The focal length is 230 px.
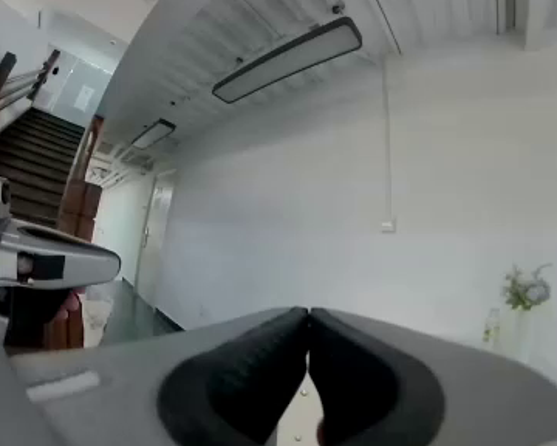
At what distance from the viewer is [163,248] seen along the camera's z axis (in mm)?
3296

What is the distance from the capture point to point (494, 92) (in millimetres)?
893

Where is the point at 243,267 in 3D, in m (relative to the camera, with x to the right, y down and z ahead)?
(-0.305, 0.386, 2.049)

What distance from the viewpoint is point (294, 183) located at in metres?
1.814

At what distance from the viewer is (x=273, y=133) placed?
82.83 inches

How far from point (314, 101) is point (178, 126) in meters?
2.208

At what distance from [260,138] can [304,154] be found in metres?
0.632

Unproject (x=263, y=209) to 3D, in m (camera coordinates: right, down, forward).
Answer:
(-0.127, -0.110, 1.993)

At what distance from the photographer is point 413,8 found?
3.133 ft

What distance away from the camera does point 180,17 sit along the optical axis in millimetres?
1125

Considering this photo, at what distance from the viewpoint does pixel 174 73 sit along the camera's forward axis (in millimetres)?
1977

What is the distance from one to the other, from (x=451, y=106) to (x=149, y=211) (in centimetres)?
449.4

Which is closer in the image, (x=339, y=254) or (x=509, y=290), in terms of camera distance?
(x=509, y=290)

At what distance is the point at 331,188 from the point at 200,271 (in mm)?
1709

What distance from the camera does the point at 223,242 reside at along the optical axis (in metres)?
2.304

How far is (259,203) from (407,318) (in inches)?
56.86

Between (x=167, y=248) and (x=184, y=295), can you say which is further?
(x=167, y=248)

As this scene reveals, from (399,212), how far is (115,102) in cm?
303.8

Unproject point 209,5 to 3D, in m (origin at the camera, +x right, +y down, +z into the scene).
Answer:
(-0.523, -1.462, 1.196)

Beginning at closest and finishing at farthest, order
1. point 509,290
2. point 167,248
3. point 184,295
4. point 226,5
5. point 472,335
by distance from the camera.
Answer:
1. point 509,290
2. point 472,335
3. point 226,5
4. point 184,295
5. point 167,248

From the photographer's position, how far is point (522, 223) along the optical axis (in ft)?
2.581

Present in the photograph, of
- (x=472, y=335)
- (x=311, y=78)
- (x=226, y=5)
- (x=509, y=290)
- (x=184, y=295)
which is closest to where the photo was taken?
(x=509, y=290)

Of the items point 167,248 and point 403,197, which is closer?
point 403,197
